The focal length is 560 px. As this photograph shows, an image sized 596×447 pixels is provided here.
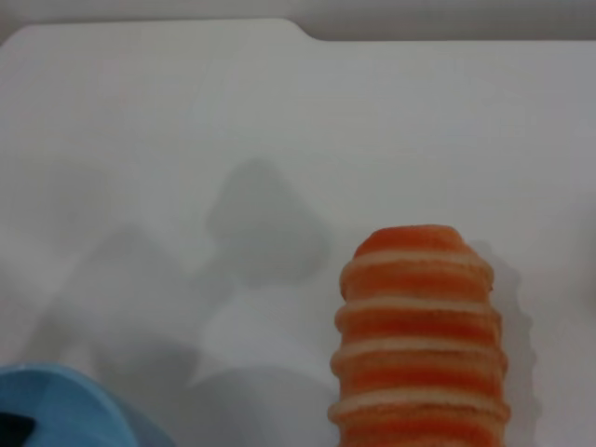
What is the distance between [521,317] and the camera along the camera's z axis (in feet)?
0.84

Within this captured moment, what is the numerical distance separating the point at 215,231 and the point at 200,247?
13mm

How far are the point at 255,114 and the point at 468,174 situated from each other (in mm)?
166

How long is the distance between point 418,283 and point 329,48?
0.24 m

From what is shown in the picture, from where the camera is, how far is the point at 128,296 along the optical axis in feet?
1.16

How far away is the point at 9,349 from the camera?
1.217ft

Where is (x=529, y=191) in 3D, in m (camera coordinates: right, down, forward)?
(0.113, -0.017, 0.285)

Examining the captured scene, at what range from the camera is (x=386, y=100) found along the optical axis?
0.36 m

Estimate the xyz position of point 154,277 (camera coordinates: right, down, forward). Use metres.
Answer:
(-0.094, 0.033, 0.353)

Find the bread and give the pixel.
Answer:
(419, 345)

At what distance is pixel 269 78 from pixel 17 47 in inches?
15.15

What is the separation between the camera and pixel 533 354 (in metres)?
0.24

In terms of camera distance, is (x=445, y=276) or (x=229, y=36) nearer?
(x=445, y=276)

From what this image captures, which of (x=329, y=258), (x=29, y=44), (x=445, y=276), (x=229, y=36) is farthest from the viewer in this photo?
(x=29, y=44)

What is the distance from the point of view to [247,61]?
1.443 ft

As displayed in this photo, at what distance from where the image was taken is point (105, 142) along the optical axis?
45.9 centimetres

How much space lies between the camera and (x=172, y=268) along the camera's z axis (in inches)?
13.81

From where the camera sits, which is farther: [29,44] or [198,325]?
[29,44]
